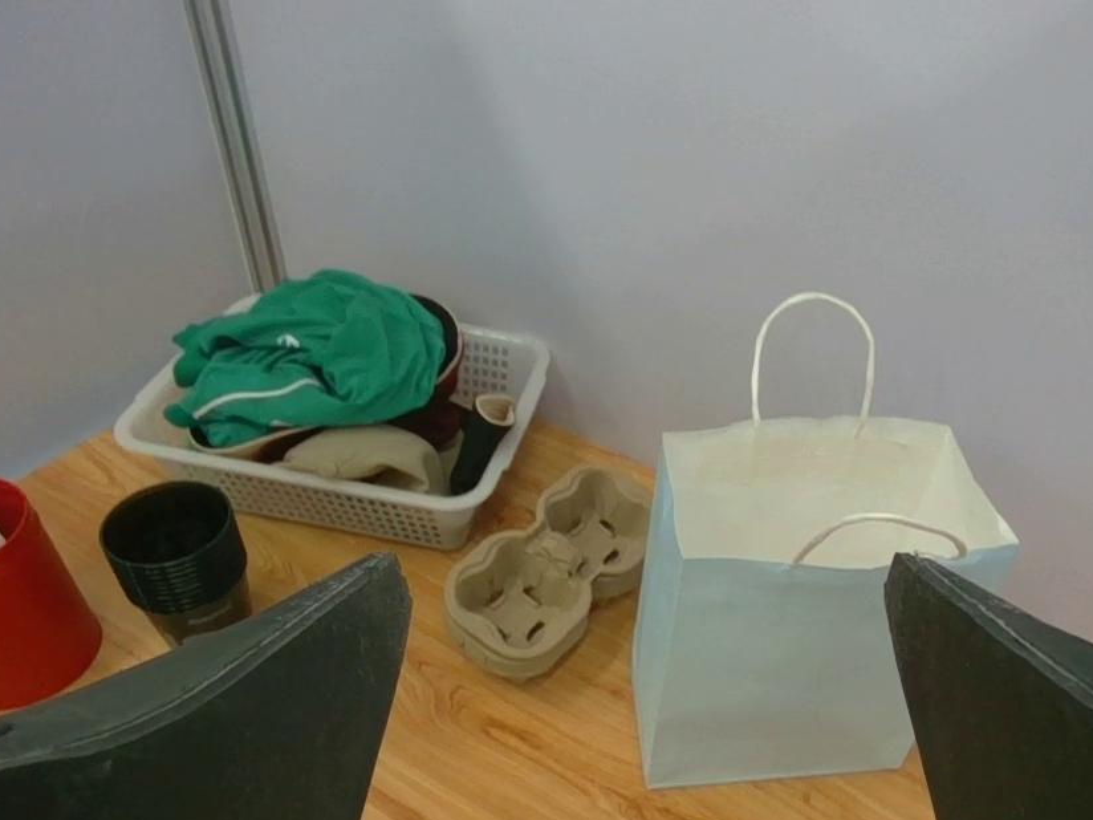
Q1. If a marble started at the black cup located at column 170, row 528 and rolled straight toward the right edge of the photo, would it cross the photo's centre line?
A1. Yes.

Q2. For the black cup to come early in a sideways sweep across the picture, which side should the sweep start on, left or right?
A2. Left.

